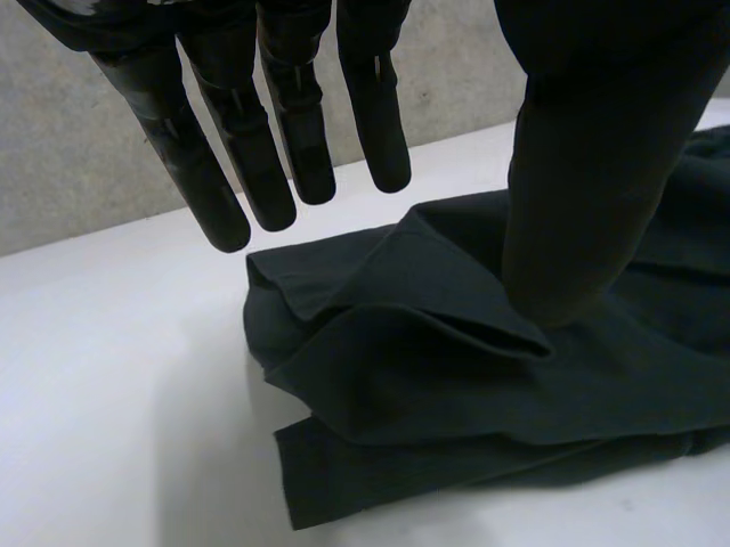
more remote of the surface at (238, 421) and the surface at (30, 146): surface at (30, 146)
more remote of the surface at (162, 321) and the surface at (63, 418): surface at (162, 321)
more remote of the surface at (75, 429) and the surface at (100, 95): surface at (100, 95)
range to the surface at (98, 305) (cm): 39.7
